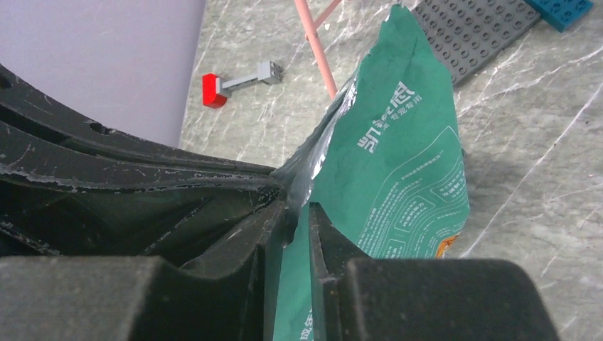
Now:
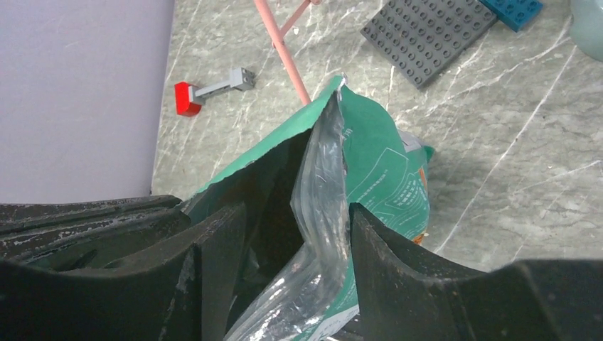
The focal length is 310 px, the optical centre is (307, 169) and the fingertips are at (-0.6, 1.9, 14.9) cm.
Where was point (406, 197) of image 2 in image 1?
[453, 188]
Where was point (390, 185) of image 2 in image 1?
[441, 169]
